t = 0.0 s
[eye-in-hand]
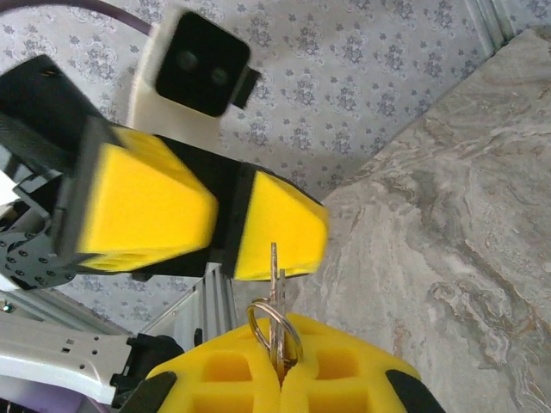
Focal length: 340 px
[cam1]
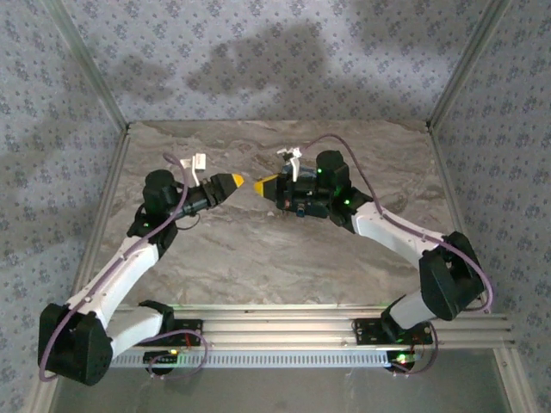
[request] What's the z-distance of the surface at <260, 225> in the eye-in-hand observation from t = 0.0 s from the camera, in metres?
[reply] 0.153
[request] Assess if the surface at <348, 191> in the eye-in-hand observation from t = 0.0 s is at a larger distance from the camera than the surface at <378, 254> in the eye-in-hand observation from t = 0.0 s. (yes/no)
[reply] yes
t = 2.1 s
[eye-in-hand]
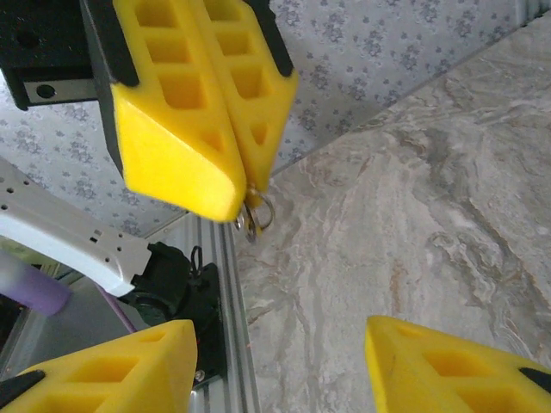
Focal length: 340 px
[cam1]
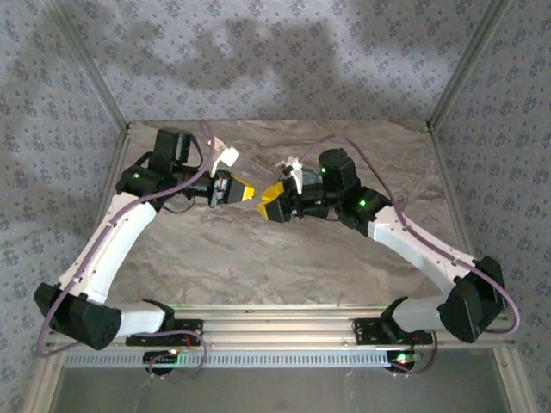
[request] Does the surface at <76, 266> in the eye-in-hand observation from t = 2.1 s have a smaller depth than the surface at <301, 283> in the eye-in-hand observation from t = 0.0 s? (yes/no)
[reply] yes
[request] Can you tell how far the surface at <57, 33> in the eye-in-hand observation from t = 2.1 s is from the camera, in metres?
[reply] 0.106
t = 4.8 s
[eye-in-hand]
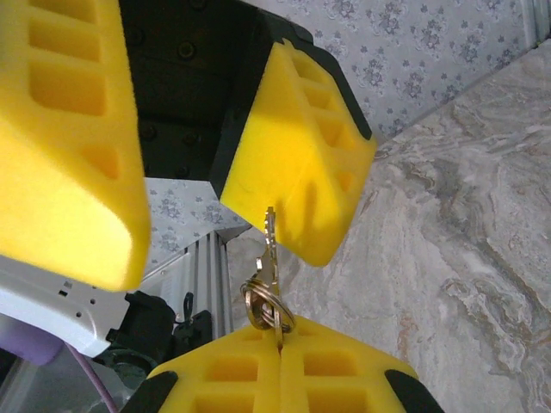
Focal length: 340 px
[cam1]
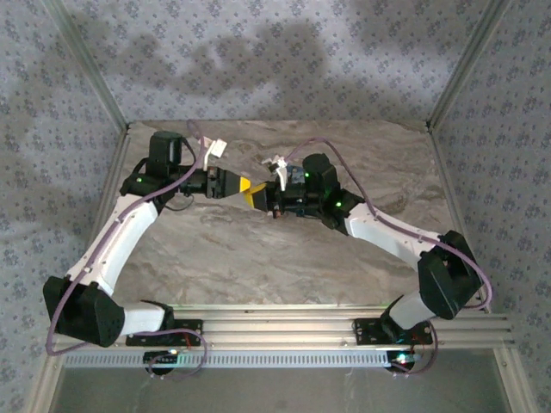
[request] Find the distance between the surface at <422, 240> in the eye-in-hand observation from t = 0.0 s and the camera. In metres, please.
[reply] 0.429
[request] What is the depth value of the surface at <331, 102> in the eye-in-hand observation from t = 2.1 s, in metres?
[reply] 0.684
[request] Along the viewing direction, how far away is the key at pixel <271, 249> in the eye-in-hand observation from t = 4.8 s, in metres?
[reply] 0.087
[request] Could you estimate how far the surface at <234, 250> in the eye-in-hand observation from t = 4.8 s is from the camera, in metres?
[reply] 0.624
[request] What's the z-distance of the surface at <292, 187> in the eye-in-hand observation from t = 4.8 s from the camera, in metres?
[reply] 0.089
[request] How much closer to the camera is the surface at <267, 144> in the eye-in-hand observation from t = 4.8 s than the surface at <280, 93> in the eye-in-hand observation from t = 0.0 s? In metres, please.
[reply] 0.516
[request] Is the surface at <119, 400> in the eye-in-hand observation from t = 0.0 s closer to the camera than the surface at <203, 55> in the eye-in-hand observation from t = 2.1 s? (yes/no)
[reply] no
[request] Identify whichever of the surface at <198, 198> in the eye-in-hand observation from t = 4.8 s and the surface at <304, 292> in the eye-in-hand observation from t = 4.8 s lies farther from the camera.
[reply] surface at <198, 198> in the eye-in-hand observation from t = 4.8 s
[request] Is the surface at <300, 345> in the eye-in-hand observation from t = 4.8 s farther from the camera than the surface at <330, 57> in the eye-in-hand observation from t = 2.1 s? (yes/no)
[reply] no
